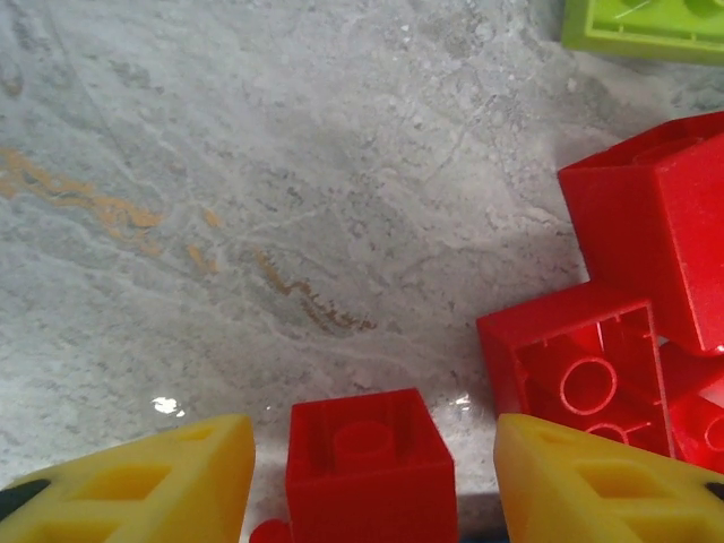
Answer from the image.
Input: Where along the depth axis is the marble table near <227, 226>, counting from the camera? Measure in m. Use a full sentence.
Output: The image puts the marble table near <227, 226> at a depth of 0.099 m.
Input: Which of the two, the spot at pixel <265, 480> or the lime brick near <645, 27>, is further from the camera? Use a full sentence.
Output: Depth comparison of the spot at pixel <265, 480> and the lime brick near <645, 27>: the farther is the spot at pixel <265, 480>.
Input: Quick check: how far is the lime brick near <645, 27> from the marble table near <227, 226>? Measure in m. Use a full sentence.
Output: Between the lime brick near <645, 27> and the marble table near <227, 226>, the distance is 0.098 m.
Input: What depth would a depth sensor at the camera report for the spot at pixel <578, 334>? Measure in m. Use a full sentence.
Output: In camera coordinates, the spot at pixel <578, 334> has a depth of 0.092 m.
